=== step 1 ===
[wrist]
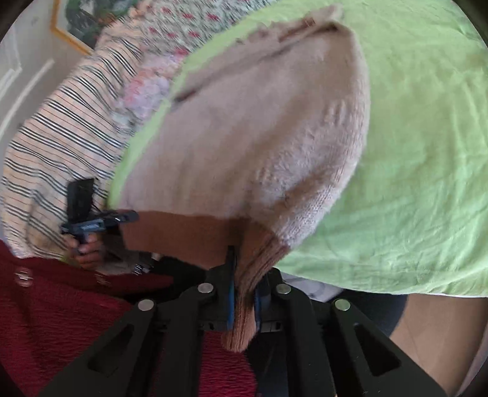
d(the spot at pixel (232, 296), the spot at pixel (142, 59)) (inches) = 40.6
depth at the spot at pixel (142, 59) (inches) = 25.9
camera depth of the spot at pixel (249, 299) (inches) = 3.3
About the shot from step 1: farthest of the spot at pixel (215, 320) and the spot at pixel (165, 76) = spot at pixel (165, 76)
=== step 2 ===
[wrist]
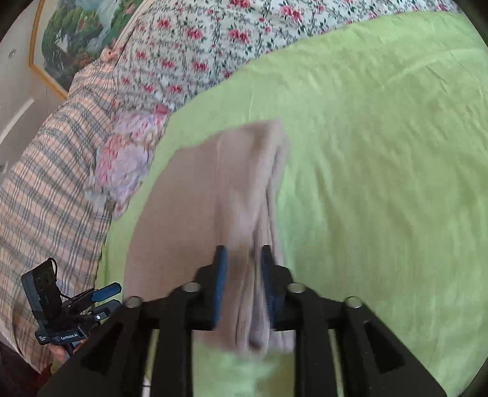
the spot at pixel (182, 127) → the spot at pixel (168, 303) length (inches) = 21.2
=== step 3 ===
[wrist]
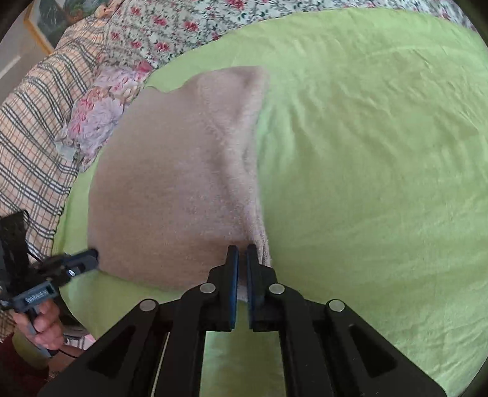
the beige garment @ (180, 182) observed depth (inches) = 5.7
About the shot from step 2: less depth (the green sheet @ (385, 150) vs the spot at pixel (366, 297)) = spot at pixel (366, 297)
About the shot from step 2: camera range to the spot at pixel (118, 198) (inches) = 22.5
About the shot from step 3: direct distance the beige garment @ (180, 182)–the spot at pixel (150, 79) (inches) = 22.9
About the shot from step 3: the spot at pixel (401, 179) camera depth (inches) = 3.7
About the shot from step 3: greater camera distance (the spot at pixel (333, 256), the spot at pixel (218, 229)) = spot at pixel (218, 229)
